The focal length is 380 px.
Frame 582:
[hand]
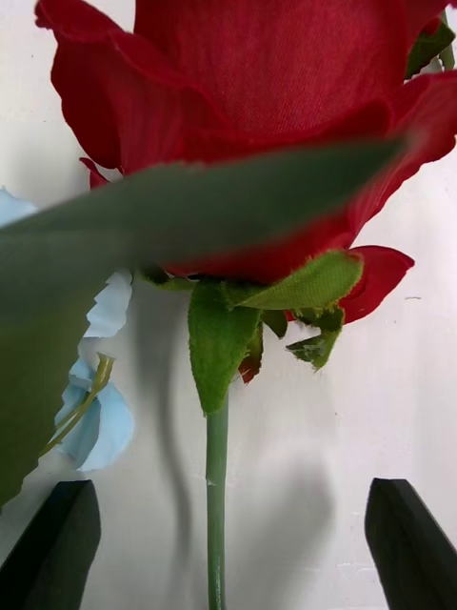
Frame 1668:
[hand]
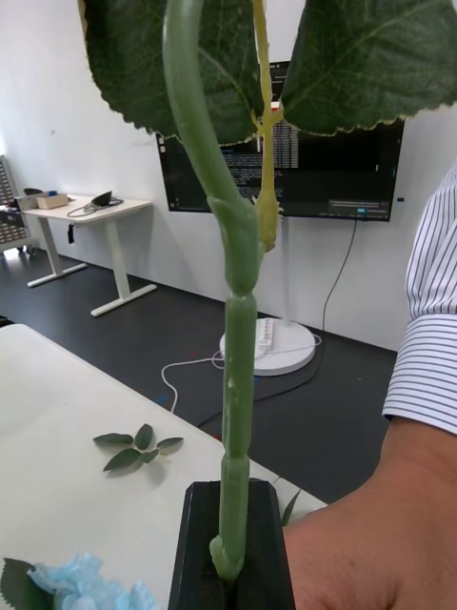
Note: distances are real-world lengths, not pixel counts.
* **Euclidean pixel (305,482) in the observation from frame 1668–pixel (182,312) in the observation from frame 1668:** 159.6 centimetres.
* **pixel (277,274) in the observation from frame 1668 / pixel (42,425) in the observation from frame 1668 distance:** 182.5 centimetres.
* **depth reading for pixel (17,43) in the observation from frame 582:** 11.6 centimetres.
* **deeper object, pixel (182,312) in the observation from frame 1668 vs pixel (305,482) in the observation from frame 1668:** Pixel (182,312) in the observation from frame 1668.
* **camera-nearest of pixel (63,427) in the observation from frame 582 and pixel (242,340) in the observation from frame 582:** Pixel (242,340) in the observation from frame 582.
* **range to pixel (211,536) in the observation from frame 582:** 10.7 centimetres.
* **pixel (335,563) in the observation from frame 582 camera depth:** 11.5 centimetres.
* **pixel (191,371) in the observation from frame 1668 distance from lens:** 208.9 centimetres.
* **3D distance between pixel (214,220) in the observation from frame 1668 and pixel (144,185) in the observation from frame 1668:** 66.3 centimetres.
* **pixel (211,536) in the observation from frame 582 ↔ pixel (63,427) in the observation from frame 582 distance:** 5.3 centimetres.
